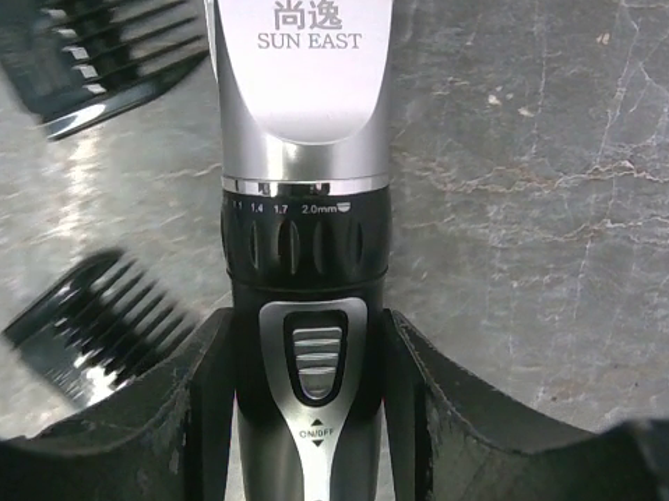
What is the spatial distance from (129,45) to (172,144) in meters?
0.03

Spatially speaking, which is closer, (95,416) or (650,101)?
(95,416)

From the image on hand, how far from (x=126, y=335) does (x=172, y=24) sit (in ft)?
0.31

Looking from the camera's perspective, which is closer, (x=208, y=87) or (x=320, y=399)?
(x=320, y=399)

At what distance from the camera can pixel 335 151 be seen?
0.12 metres

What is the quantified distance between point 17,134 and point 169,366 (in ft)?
0.31

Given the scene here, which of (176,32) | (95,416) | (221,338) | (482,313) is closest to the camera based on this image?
(95,416)

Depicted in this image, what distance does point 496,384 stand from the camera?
0.658 feet

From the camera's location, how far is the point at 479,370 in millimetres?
197

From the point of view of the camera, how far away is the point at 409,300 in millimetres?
184

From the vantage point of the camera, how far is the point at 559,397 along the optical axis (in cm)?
20.5

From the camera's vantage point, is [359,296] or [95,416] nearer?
[95,416]

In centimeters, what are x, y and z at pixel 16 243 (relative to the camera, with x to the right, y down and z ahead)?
(-9.8, -0.2, 16.4)

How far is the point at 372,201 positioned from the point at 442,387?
0.05 meters

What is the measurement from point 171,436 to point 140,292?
0.11 m

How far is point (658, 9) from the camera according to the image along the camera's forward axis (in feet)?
0.51

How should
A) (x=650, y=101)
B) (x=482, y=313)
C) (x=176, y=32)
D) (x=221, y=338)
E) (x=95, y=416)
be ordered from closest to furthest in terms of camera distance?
(x=95, y=416)
(x=221, y=338)
(x=176, y=32)
(x=650, y=101)
(x=482, y=313)

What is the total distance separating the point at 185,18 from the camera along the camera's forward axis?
143 mm

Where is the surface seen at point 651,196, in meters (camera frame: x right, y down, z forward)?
(0.102, -0.018, 0.177)

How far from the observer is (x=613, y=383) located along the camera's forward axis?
0.20 metres

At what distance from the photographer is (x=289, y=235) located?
0.389 feet

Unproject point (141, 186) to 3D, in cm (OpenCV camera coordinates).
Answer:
(-5.8, -1.9, 16.1)

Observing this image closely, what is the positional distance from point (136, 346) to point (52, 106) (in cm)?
7.7
